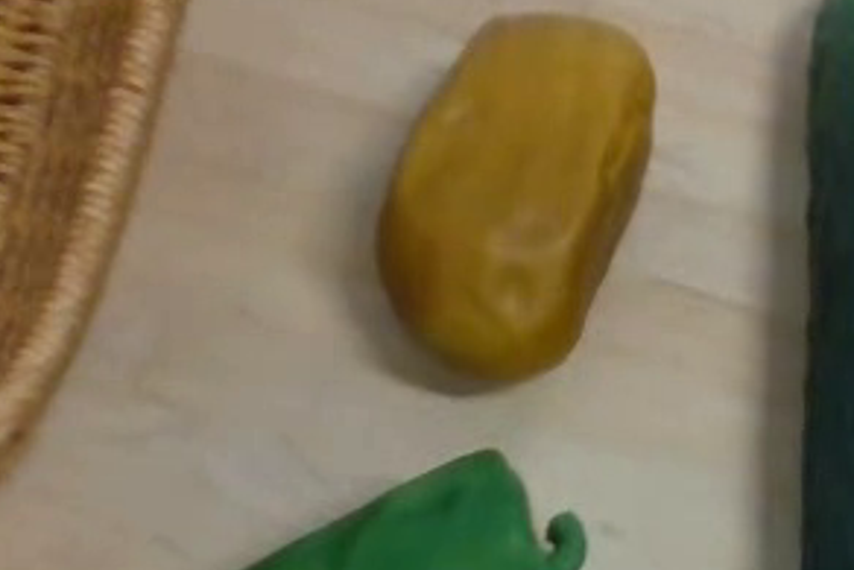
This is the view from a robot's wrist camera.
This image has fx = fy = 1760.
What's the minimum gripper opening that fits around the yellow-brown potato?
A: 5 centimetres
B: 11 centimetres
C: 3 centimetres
A
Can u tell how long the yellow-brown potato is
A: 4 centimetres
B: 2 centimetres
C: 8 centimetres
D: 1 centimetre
C
